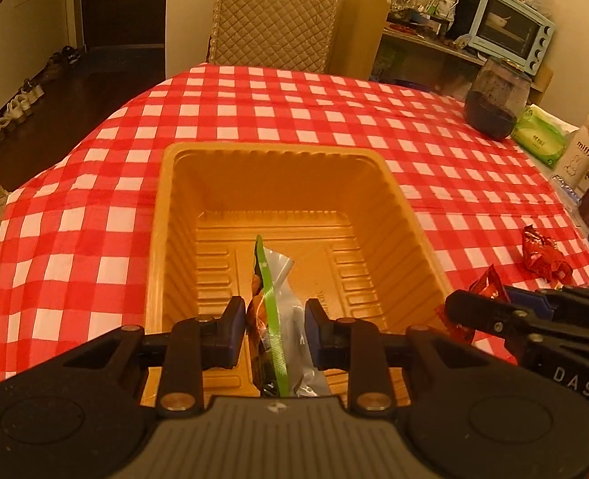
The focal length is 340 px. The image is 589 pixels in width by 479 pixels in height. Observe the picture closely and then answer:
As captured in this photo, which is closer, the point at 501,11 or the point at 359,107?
the point at 359,107

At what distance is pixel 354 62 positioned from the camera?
112.6 cm

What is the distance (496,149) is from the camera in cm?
57.5

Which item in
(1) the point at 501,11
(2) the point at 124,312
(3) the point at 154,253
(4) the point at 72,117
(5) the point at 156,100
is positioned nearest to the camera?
(3) the point at 154,253

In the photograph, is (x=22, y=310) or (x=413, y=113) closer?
(x=22, y=310)

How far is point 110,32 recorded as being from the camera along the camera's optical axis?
7.455 ft

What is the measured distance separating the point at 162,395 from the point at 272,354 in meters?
0.06

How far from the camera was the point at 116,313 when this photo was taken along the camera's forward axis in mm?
237

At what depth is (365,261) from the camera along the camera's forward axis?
0.32 meters

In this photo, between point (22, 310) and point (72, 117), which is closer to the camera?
point (22, 310)

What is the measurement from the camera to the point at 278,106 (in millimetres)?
487

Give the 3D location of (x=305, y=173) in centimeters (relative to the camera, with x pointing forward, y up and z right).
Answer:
(32.3, 6.4, 1.1)

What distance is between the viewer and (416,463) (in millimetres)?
44

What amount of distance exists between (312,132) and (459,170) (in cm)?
24.5

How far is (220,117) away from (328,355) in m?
0.42

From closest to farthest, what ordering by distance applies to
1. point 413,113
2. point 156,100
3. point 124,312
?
1. point 124,312
2. point 156,100
3. point 413,113

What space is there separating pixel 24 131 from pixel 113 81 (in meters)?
0.79

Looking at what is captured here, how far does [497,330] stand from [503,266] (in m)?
0.27

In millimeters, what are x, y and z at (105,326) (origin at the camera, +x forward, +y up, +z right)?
(229, -71, -148)

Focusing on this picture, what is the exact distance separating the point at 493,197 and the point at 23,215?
629 mm

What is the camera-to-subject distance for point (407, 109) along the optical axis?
592 mm

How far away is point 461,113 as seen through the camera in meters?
0.66

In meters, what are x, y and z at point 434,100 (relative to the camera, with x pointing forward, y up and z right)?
(0.662, 0.308, 0.320)
